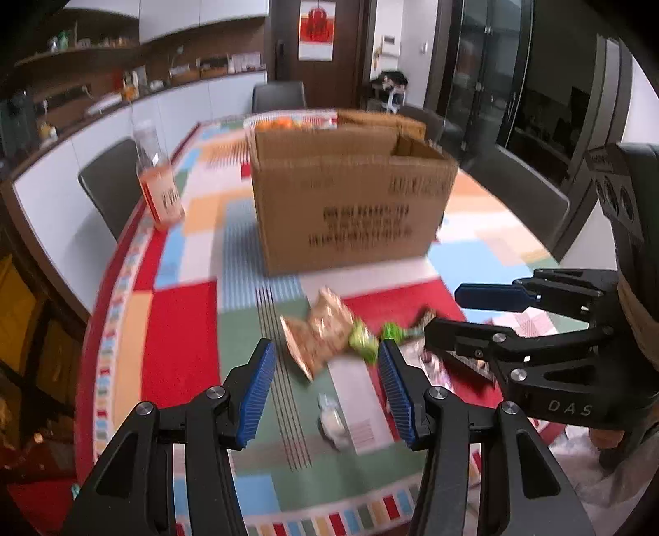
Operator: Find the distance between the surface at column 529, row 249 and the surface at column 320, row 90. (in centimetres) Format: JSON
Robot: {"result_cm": 249.1}
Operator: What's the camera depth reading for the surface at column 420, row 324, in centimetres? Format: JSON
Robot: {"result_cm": 26.6}
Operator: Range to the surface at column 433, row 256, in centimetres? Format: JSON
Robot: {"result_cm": 36.8}
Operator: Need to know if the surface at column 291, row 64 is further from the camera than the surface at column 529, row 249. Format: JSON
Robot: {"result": true}
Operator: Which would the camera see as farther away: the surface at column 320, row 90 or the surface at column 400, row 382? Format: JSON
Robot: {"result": "surface at column 320, row 90"}
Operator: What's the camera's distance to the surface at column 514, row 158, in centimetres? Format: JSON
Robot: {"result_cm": 57.4}
